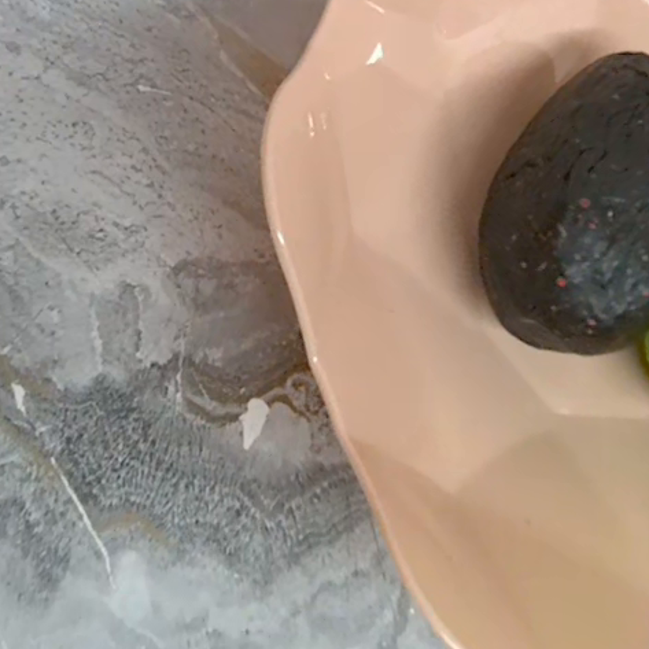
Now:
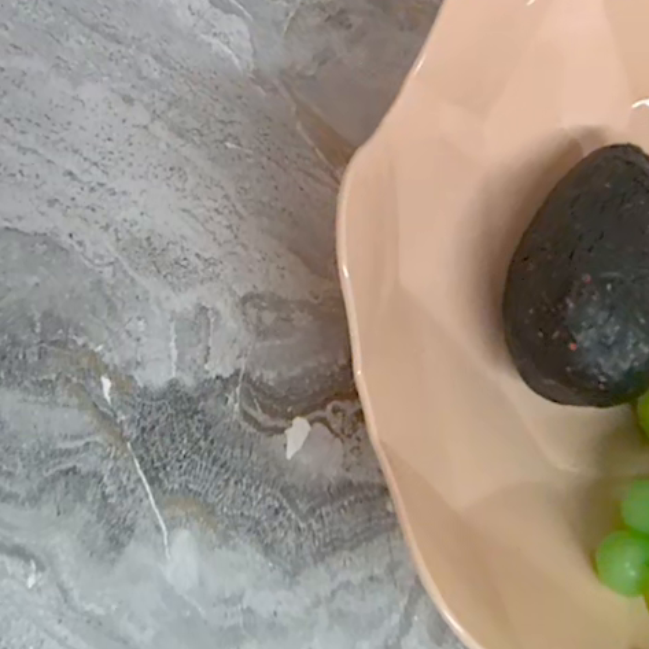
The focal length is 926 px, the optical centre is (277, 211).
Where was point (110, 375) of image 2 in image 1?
[22, 380]
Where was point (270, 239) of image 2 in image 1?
[202, 193]
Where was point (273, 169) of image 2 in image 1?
[198, 110]
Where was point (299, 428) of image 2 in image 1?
[256, 411]
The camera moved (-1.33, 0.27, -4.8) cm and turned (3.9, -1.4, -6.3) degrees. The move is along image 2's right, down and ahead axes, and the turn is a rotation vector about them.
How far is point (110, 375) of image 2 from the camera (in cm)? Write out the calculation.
Match in image 1: (22, 380)
Lens distortion: small, but non-square pixels can throw off triangulation
Depth by eye ≈ 28.2 cm
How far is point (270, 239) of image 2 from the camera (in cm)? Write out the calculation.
Match in image 1: (202, 193)
Lens distortion: small
With the camera's turn undone = (202, 193) rotated by (-3.9, 1.4, 6.3) degrees = (224, 249)
Shift in x = 224 − 270 = -46 px
Pixels from centre = 224 − 277 = -53 px
Depth = (focal length × move right − pixels from centre × move ahead) / shift = (926 × (-1.33) − (-53) × (-4.8)) / (-46) = (-1231.58 − 254.4) / (-46) = -1485.98 / (-46) = 32.3 cm
